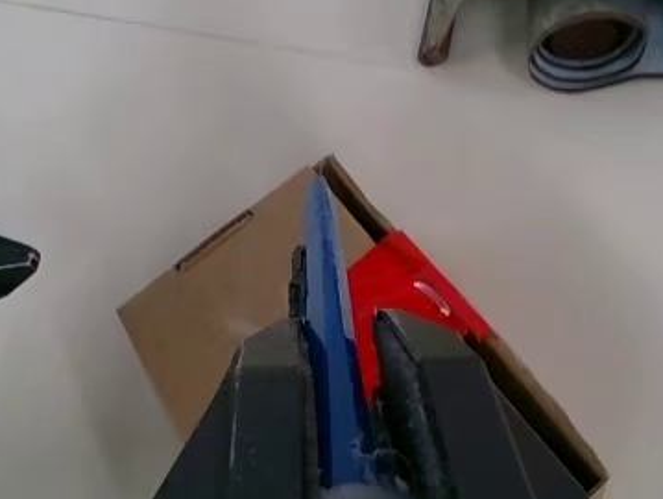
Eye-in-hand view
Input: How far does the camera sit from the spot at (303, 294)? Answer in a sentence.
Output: Its depth is about 10 cm.
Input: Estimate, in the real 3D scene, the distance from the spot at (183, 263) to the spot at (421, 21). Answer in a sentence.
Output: I'd say 18 cm.
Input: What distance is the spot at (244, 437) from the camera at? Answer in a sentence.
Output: The depth is 7 cm.
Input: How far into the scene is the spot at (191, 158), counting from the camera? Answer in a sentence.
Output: Its depth is about 37 cm.
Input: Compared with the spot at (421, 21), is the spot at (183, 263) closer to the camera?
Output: yes
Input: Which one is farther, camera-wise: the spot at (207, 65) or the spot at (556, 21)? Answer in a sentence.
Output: The spot at (207, 65) is more distant.
